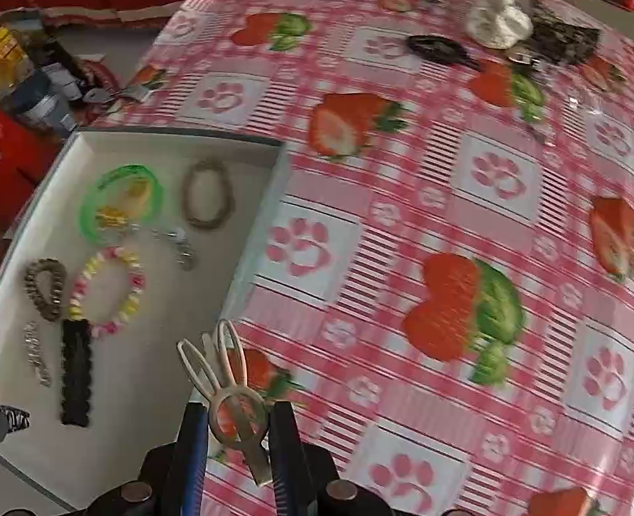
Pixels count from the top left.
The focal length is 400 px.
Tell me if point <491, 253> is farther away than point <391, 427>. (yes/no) Yes
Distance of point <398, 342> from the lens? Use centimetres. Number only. 25.1
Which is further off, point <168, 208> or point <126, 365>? point <168, 208>
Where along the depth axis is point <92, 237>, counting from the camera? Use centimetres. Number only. 28.3
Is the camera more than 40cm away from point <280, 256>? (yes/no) No
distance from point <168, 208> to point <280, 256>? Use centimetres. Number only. 10.0
